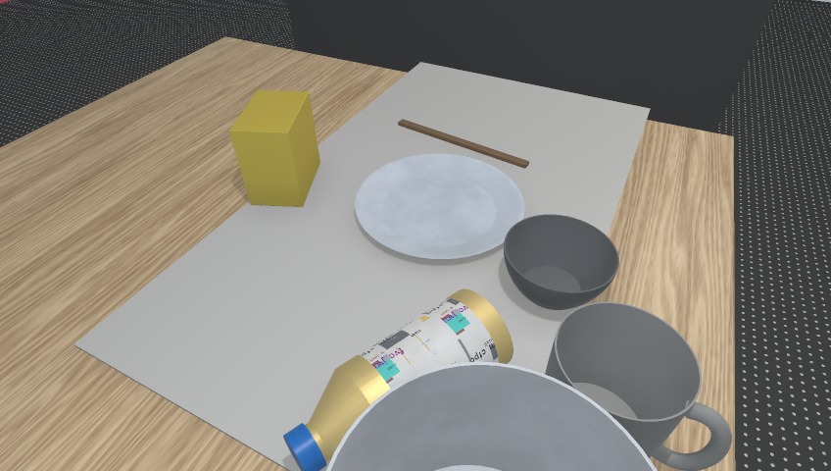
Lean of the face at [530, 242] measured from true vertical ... 26°
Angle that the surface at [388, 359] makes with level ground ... 5°
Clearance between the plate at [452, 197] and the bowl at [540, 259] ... 2 centimetres
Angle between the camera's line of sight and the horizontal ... 42°
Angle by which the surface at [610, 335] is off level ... 89°
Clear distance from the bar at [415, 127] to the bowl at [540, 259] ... 15 centimetres
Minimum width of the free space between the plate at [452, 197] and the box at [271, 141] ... 6 centimetres
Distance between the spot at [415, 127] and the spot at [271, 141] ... 23 centimetres
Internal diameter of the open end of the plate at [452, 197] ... 17 centimetres
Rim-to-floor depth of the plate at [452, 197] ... 1 centimetre
